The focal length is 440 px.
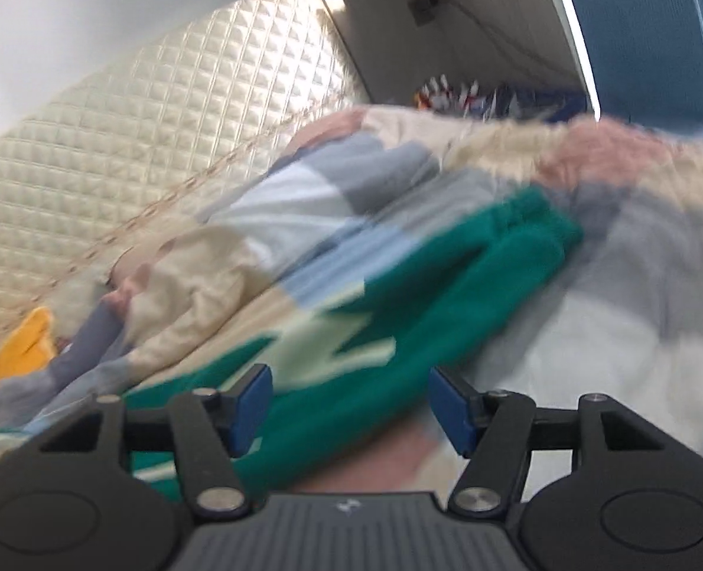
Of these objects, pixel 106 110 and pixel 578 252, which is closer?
pixel 578 252

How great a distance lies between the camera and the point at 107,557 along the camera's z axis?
0.04m

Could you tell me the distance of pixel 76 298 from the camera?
891 millimetres

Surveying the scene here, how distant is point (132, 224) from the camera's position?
3.119 ft

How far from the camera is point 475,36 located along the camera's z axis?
48.69 inches

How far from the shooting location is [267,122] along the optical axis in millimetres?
1087

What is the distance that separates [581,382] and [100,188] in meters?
1.03

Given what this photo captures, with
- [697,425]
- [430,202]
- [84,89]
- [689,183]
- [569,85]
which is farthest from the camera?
[569,85]

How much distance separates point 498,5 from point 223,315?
3.984 feet

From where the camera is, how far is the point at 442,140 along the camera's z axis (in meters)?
0.72

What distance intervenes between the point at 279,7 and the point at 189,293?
0.94m

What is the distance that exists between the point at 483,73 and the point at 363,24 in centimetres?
42.9

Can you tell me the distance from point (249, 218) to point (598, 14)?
3.330 ft

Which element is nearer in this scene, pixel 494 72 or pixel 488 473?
pixel 488 473

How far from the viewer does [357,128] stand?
0.79m

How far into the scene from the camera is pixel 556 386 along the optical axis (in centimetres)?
26.8

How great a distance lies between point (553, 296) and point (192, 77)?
1006 millimetres

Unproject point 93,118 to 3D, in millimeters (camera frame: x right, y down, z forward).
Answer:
(-619, -395, 865)

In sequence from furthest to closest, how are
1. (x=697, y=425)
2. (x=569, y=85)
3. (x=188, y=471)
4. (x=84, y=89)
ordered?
1. (x=569, y=85)
2. (x=84, y=89)
3. (x=697, y=425)
4. (x=188, y=471)

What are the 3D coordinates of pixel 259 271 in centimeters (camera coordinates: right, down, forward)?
(-12.3, -1.9, 57.9)

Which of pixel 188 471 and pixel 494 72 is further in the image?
pixel 494 72

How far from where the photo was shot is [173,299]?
585 mm

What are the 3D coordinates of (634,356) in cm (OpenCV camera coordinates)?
(19.4, 5.0, 25.5)
